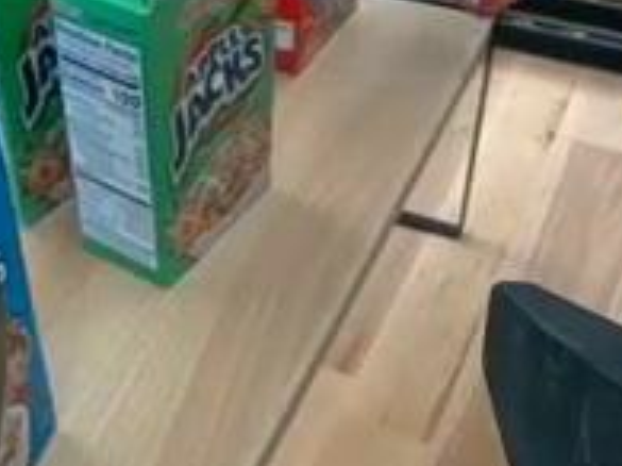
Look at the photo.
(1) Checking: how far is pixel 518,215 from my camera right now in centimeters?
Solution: 64.1 centimeters
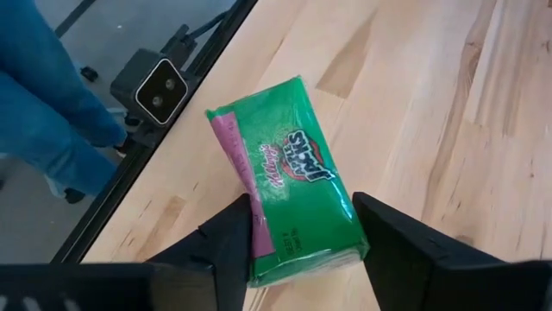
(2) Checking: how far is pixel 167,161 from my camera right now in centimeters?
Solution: 24.3 centimeters
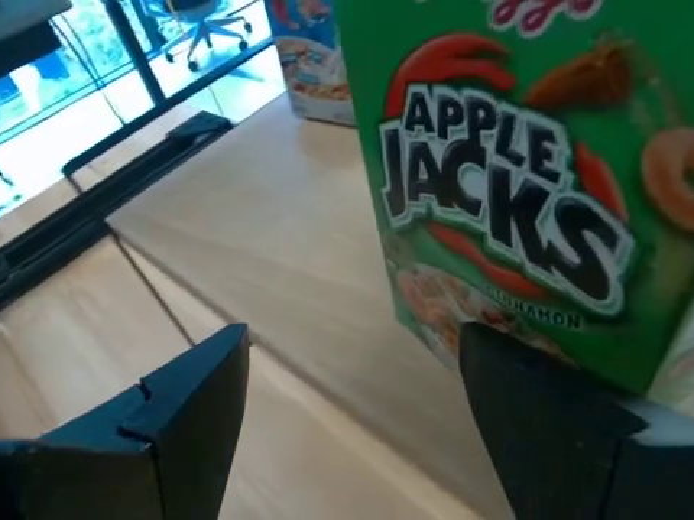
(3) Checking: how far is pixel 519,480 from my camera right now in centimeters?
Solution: 8.2 centimeters
